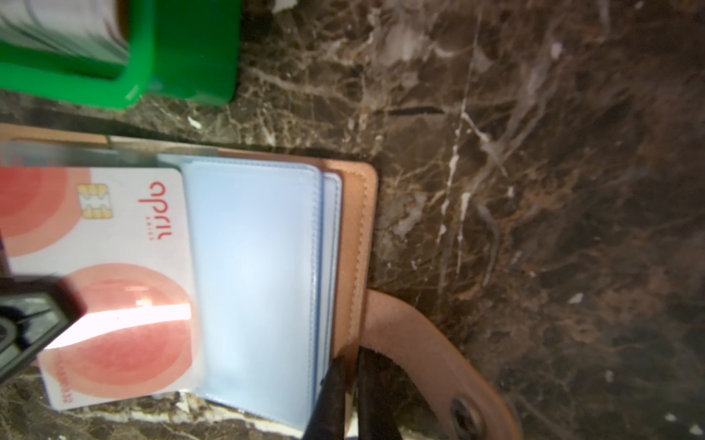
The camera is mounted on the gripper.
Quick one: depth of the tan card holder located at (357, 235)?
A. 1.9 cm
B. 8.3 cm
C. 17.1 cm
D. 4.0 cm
B.
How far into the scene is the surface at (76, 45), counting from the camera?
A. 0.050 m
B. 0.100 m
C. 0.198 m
A.
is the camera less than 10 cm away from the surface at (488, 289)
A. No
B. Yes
B.
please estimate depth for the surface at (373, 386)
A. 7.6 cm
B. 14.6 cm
A.
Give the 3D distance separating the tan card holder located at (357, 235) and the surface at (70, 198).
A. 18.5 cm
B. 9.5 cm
B.
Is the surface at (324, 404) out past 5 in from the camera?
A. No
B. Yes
A.
